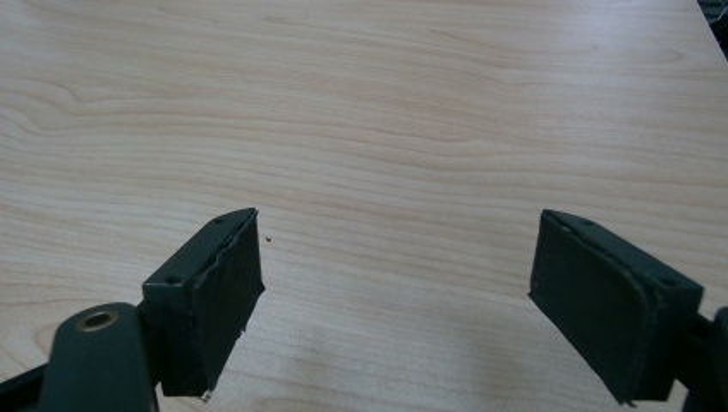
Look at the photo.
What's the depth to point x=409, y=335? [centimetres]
12.4

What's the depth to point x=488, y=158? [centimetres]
16.8

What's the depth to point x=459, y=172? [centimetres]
16.4

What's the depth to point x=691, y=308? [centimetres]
6.1

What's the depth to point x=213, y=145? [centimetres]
18.5

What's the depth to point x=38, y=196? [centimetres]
17.1

